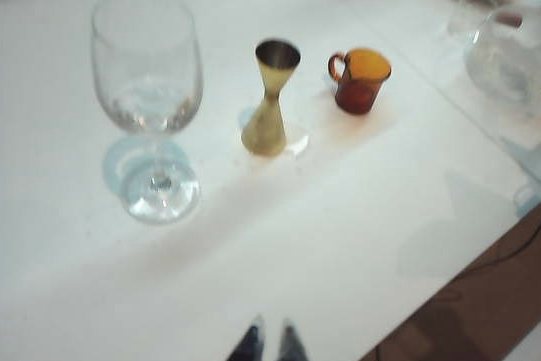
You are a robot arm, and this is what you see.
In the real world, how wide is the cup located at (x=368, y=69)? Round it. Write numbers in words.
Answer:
Six centimetres.
